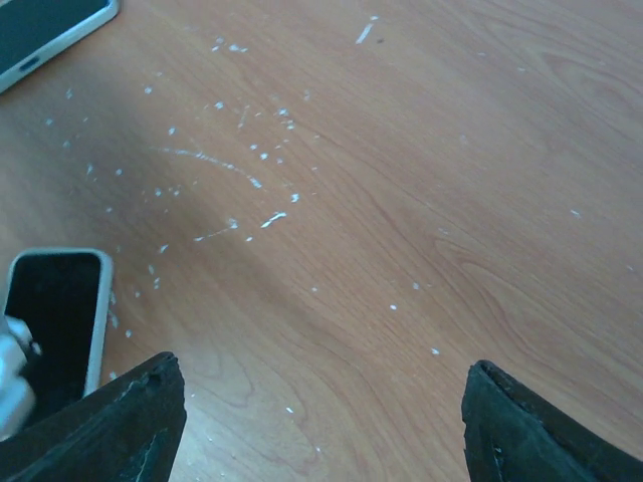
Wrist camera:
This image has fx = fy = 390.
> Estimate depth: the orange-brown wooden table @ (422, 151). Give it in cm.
Roughly 31.9 centimetres.
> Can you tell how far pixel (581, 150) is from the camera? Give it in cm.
Estimated at 31.3 centimetres.
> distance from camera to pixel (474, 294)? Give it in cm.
The camera is 28.7 centimetres from pixel (474, 294).
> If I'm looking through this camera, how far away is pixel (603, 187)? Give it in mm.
Somewhere near 304 millimetres.
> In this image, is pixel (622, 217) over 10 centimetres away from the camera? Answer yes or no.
yes
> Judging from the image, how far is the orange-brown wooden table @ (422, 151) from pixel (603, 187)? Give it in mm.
I get 143 millimetres.
